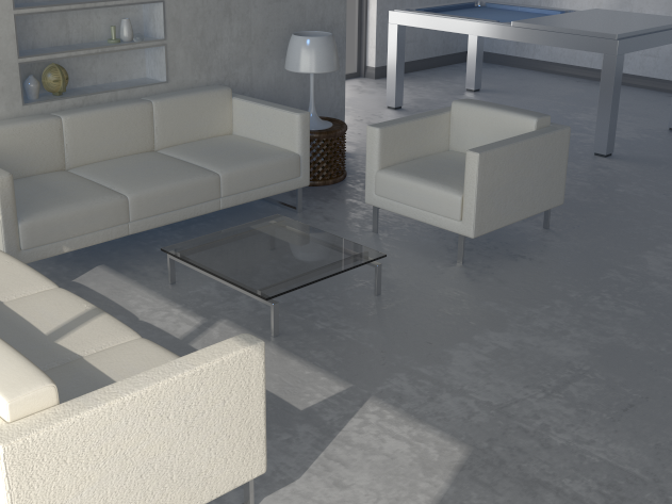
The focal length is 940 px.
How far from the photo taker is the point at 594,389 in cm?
364

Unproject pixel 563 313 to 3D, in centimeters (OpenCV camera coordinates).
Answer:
(102, 27, 426)

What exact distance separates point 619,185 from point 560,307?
200 cm

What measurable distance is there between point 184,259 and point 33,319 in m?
1.11

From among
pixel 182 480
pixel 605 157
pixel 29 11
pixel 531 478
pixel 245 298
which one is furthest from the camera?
pixel 605 157

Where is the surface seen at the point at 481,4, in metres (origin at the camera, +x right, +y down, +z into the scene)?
(1.30, -2.20, 8.38)

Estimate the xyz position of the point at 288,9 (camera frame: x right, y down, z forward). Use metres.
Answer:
(-0.31, -1.58, 6.06)

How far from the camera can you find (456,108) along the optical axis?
5298mm

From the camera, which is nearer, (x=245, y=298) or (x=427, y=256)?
(x=245, y=298)

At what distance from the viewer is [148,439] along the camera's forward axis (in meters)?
2.47

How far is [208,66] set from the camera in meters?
5.75

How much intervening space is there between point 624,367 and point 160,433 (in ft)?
6.82

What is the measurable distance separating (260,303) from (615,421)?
5.42 ft

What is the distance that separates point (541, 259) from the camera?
15.9 ft

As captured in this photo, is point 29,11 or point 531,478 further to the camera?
point 29,11

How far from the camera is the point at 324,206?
18.4ft

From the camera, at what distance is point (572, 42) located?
660 cm

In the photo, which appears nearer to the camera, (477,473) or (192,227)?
(477,473)

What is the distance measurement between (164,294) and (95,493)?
2048mm

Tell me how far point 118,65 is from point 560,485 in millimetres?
3688

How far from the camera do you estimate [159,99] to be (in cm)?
530

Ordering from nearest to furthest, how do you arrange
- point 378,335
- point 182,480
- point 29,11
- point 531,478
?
point 182,480 < point 531,478 < point 378,335 < point 29,11

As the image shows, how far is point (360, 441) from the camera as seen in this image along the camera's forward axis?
3.28m
